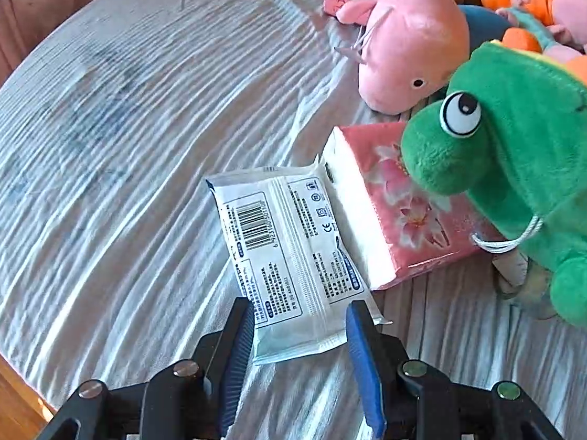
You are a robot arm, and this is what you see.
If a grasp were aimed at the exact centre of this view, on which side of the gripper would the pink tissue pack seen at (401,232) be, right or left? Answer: Right.
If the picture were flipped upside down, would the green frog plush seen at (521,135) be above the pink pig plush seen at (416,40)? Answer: Yes.
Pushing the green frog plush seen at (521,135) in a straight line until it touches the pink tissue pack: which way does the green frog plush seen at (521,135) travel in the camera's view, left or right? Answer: Left.
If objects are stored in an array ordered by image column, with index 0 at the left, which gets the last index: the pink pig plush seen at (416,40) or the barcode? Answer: The pink pig plush.
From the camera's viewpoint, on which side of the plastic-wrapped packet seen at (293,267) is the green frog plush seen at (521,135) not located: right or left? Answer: Left.
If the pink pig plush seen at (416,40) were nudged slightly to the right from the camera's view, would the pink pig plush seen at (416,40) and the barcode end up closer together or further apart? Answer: Further apart.
